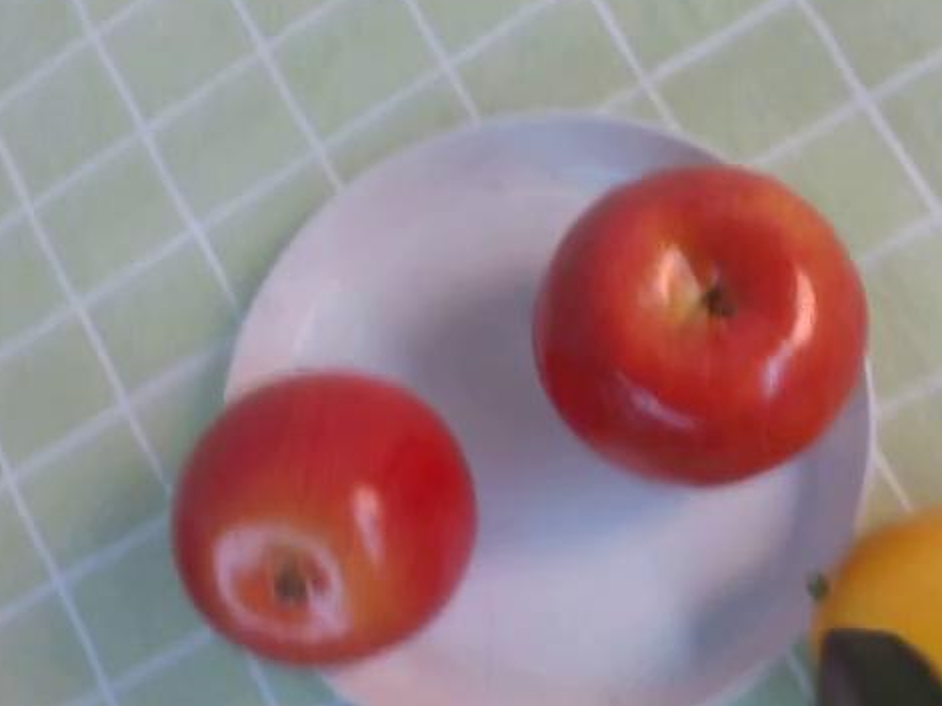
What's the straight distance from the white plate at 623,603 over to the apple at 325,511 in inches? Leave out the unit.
3.9
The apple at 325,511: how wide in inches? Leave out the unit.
3.0
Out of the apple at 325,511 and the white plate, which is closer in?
apple
